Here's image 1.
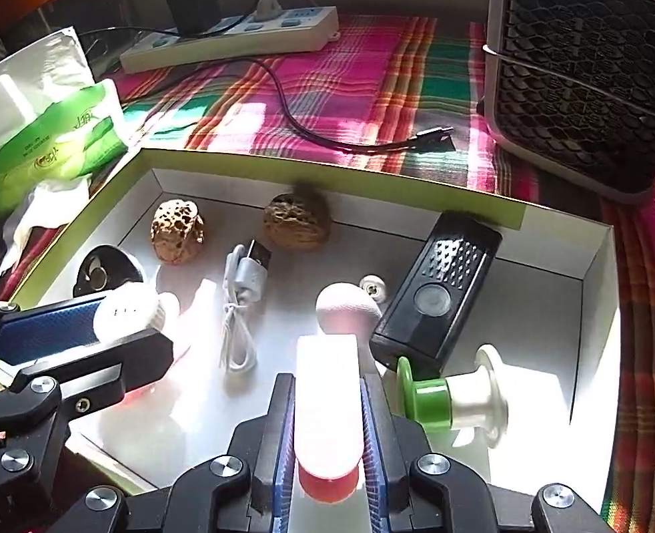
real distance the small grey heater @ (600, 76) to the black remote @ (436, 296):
0.13 m
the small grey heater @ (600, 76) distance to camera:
0.14 m
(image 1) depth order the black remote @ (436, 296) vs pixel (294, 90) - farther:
Pixel (294, 90)
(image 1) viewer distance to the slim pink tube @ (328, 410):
0.10 m
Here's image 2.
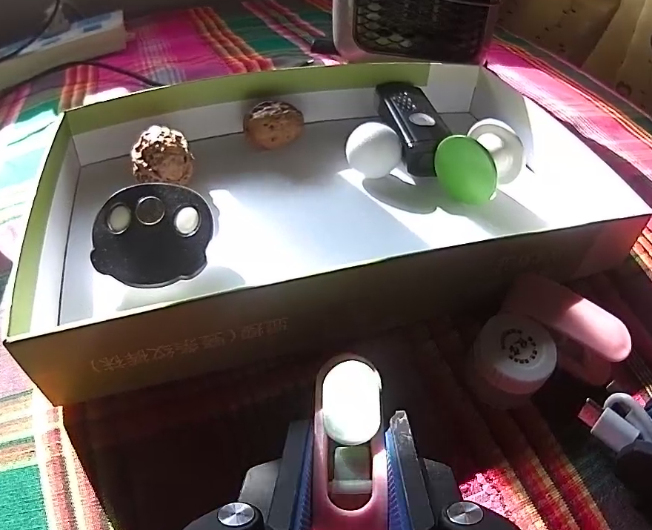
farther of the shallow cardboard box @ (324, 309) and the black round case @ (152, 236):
The black round case
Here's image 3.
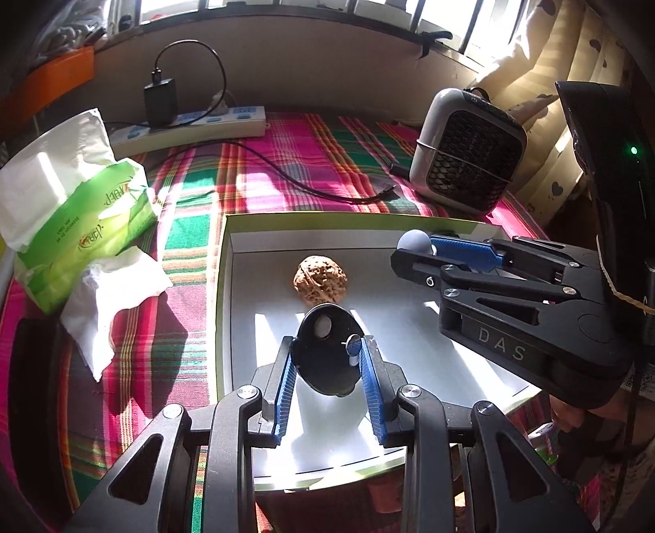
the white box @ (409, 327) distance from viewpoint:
0.16 m
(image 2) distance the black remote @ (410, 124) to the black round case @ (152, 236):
0.13 m
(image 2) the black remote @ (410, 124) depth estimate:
0.21 m
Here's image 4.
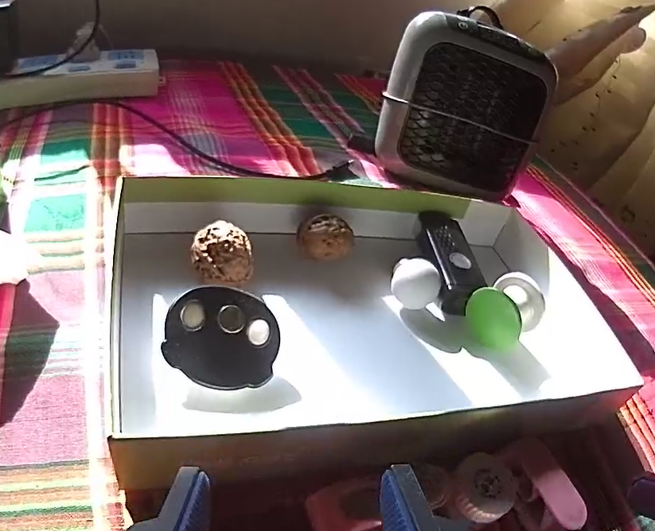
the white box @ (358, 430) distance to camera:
0.15 m
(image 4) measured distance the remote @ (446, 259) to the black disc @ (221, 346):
0.13 m
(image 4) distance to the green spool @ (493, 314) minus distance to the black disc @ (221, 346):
0.05 m
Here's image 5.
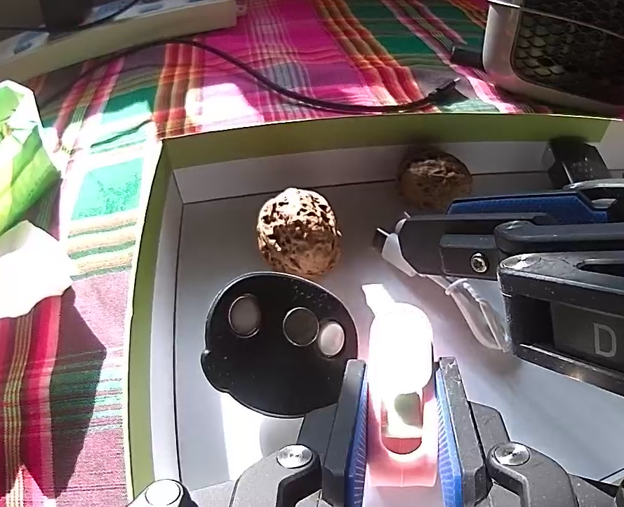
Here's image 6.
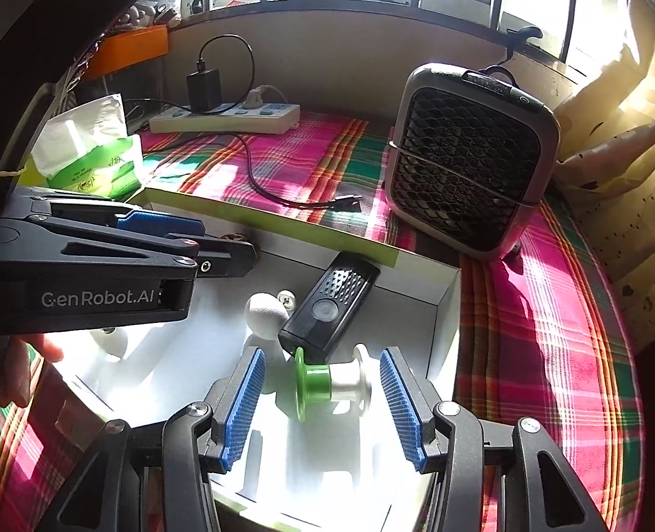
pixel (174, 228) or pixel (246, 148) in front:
Pixel (174, 228)
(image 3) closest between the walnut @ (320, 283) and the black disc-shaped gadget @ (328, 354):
The black disc-shaped gadget
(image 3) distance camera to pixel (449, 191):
0.23 m
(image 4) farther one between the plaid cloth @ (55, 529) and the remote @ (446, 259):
The remote
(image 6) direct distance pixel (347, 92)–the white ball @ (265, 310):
0.45 m
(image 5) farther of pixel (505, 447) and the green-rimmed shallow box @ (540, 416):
The green-rimmed shallow box @ (540, 416)
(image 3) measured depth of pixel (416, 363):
0.14 m
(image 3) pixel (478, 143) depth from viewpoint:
0.19 m
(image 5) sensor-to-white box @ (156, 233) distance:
0.14 m
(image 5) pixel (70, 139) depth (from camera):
0.22 m
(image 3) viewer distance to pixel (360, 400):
0.12 m
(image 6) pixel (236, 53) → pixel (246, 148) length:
0.30 m
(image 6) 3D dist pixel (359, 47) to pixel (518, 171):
0.40 m
